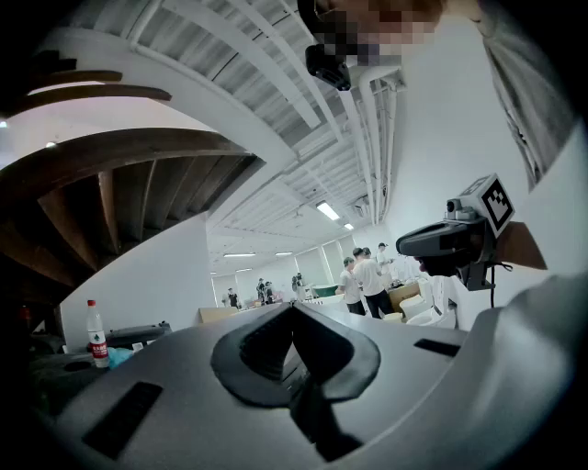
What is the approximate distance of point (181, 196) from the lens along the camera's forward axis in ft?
3.717

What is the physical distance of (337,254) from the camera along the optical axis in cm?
504.7

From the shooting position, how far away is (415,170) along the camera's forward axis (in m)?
1.253

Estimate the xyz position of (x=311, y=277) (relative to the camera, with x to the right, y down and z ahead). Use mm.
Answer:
(719, 1570, 5142)

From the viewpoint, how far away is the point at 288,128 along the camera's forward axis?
3.977ft

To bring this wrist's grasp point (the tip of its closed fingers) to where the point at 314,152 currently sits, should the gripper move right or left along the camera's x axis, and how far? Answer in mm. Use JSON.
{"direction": "right", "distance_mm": 209}

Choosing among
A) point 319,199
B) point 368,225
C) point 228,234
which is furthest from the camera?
point 368,225

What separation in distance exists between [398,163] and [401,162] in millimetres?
135

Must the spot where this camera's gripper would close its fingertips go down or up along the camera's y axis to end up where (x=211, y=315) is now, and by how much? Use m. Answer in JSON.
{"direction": "down", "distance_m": 0.918}

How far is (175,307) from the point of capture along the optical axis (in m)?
1.161

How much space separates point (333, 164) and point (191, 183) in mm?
1878

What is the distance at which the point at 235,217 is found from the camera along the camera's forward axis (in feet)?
8.524

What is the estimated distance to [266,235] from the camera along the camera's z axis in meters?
3.889

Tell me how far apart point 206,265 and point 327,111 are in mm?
2163

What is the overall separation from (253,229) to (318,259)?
2.836m

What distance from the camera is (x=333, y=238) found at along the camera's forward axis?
16.660 ft

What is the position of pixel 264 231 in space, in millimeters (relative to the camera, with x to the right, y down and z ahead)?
(-791, -133, 3750)

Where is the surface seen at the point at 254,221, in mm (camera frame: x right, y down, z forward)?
(-875, -336, 3040)

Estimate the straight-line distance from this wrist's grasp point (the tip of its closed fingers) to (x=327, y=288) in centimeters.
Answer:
572.1

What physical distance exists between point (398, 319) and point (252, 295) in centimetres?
469.5

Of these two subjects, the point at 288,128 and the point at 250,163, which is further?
the point at 250,163

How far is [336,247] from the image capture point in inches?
200.68

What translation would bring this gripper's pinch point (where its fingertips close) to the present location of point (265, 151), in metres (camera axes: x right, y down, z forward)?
(-0.261, -0.832, 1.021)

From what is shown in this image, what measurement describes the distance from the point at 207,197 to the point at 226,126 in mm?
956

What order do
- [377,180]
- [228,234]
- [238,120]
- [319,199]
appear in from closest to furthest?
1. [238,120]
2. [377,180]
3. [319,199]
4. [228,234]

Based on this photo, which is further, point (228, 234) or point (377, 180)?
point (228, 234)

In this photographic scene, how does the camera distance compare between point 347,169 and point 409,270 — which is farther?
point 409,270
